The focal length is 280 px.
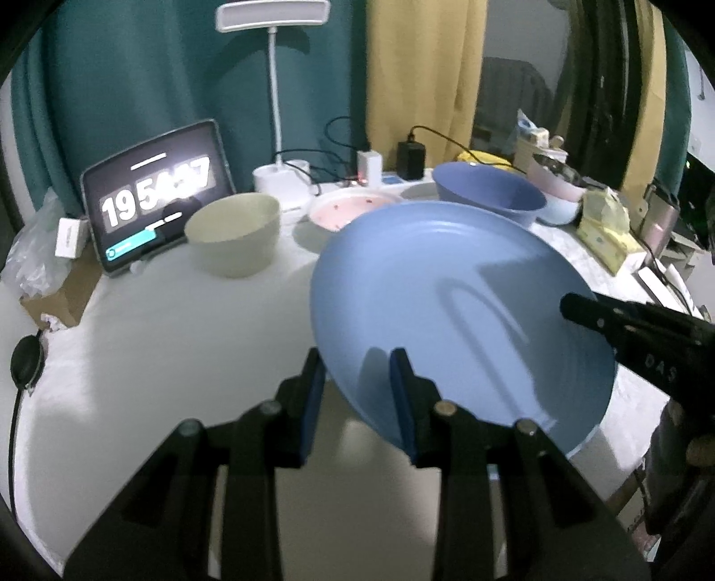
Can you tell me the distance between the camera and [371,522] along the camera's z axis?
132 mm

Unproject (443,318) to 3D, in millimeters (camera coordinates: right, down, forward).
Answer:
(53, 18, 159)

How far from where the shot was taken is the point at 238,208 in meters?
0.338

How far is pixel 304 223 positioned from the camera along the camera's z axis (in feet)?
1.308

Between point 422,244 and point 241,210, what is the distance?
0.262 metres

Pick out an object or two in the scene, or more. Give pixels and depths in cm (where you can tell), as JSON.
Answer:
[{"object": "cardboard box", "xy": [62, 294]}, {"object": "large blue plate", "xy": [447, 304], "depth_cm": 16.6}, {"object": "cream bowl", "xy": [233, 233]}, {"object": "pink bowl", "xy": [349, 210], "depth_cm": 36.6}]

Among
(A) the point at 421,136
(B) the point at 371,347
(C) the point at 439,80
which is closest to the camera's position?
(B) the point at 371,347

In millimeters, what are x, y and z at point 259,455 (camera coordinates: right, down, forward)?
(-23, 41, 56)

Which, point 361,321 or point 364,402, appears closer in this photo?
point 364,402

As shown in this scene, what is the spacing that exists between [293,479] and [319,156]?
1.563 feet

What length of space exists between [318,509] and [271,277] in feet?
0.808

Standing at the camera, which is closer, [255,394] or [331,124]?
[255,394]

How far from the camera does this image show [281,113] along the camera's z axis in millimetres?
364

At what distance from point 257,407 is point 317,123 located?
1.540 feet

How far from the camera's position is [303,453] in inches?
2.62

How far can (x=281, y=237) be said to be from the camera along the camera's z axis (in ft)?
1.223

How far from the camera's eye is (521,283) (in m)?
0.175

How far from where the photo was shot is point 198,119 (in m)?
0.350
